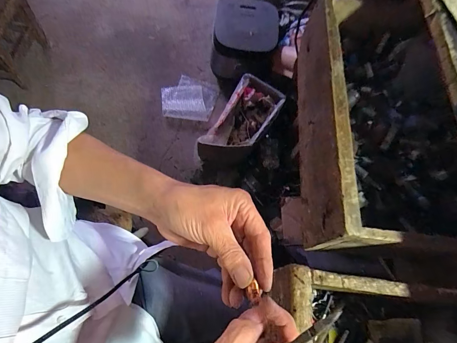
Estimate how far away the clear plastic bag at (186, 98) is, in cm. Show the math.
Edge pixels: (160, 95), (218, 95)
Physical size: about 24.7 cm
Size in pixels = 218 - 160 = 58 px
Focal length: about 290 px
Depth = focal length * physical size / size in pixels = 290 * 24.7 / 58 = 123.5 cm
